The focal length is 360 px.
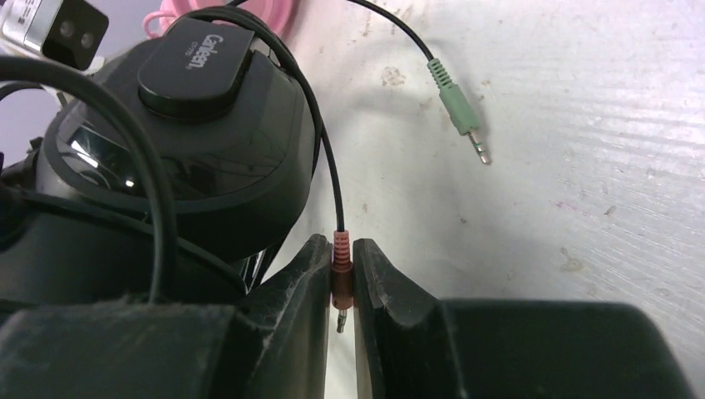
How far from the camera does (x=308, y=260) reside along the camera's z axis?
10.9cm

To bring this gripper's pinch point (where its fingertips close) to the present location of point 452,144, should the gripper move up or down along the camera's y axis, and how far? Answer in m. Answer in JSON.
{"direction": "up", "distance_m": 0.042}

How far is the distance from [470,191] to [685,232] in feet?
0.224

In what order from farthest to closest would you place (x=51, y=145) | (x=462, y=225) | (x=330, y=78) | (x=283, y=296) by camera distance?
(x=330, y=78) → (x=462, y=225) → (x=51, y=145) → (x=283, y=296)

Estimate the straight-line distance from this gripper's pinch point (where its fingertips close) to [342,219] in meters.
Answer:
0.067

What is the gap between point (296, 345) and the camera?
71 mm

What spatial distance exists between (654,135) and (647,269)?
36 mm

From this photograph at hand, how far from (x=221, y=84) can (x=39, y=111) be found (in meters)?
0.581

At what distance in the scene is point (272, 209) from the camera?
0.379 ft

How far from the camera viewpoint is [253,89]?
12.5 centimetres

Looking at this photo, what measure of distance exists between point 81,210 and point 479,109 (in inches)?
5.45

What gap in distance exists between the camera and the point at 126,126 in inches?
3.24

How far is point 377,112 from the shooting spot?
207 millimetres

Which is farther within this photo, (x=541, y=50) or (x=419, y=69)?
(x=419, y=69)

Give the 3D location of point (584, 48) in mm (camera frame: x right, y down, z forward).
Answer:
(74, -48, 113)

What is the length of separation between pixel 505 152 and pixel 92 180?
136mm

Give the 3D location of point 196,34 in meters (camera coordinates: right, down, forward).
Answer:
(-0.058, -0.062, 0.135)

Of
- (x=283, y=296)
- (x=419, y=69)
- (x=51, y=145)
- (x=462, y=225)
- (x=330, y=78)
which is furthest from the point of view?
(x=330, y=78)

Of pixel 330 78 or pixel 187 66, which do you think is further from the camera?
pixel 330 78

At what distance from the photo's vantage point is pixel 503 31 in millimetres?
139

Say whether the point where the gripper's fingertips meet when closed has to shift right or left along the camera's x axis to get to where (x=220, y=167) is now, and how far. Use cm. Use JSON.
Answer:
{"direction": "left", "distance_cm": 3.5}

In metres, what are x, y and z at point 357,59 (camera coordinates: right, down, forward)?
(0.005, -0.089, 0.230)

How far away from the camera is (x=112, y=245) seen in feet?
0.291

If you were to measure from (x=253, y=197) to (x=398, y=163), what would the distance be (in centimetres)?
9.8

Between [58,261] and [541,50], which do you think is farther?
[541,50]

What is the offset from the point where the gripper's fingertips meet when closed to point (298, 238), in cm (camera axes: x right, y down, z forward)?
(-3.8, 1.4, 13.9)

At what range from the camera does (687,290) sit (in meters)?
0.088
